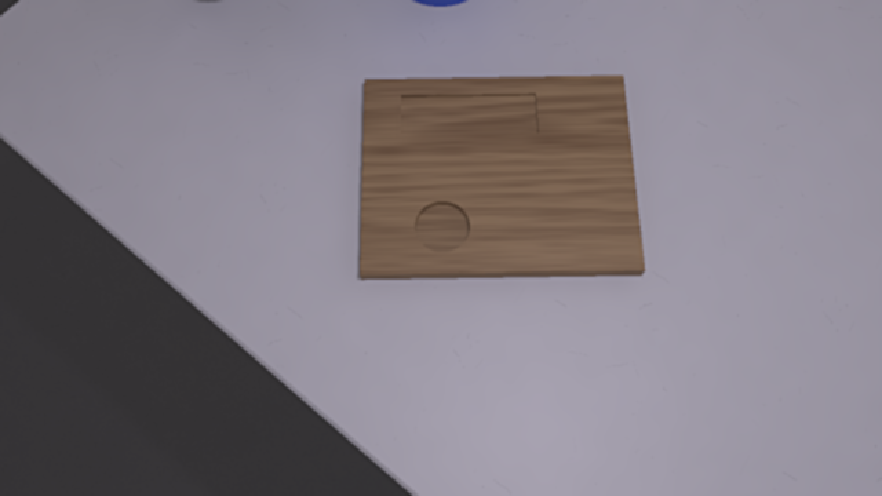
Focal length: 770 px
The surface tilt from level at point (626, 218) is 0°.
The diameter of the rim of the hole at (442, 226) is 3 cm.
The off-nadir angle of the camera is 20°.
